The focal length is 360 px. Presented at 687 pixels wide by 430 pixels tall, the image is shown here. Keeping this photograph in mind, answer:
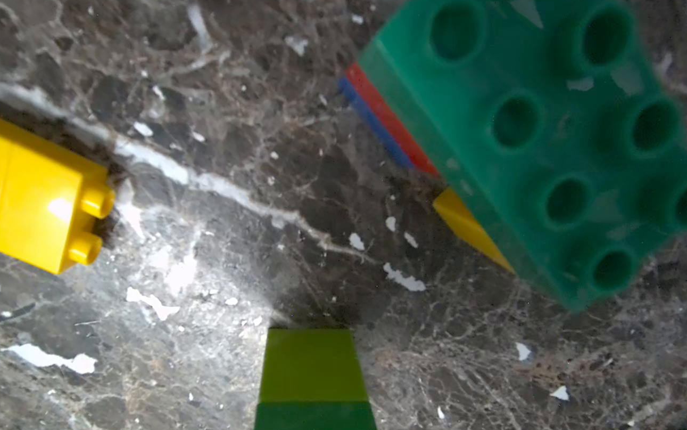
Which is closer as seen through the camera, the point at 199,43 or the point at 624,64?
the point at 624,64

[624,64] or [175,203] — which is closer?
[624,64]

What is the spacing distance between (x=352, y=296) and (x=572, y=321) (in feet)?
0.287

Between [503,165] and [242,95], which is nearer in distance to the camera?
[503,165]

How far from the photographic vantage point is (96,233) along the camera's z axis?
11.4 cm

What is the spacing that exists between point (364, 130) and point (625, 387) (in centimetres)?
15.0

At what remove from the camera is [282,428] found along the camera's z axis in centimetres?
8.4

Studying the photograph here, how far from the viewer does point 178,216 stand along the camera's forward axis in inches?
4.60

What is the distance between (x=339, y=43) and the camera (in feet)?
0.373

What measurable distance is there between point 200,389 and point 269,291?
0.048 metres

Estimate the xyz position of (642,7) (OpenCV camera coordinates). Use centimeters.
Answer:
(8.8, -5.6, 12.4)

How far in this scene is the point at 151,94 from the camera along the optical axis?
0.357ft

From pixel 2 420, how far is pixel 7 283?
0.189ft

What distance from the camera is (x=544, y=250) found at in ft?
0.232

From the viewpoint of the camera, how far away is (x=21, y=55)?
0.334 ft

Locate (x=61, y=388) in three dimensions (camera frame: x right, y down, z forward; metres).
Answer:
(-0.110, 0.063, 0.123)

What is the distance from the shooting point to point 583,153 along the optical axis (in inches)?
2.63
